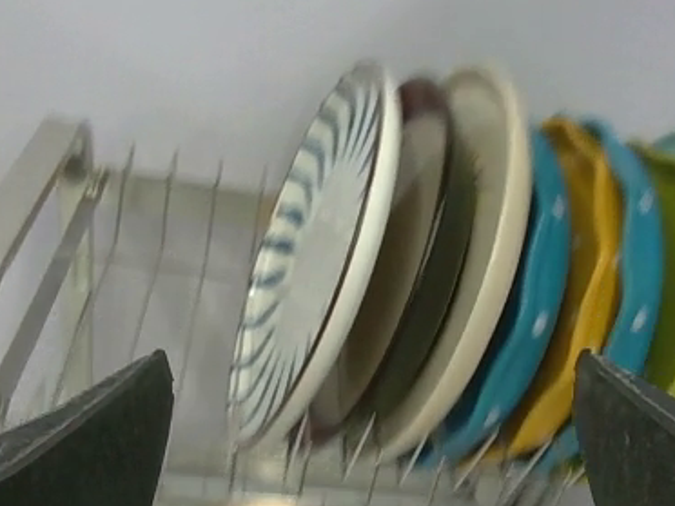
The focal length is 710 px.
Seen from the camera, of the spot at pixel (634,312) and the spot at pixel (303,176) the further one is the spot at pixel (303,176).
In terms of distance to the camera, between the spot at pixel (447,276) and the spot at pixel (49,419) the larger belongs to the spot at pixel (447,276).
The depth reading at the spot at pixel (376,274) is 330 millimeters.
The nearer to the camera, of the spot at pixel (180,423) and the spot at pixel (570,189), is the spot at pixel (570,189).
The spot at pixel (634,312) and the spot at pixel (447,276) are 82 millimeters apart.
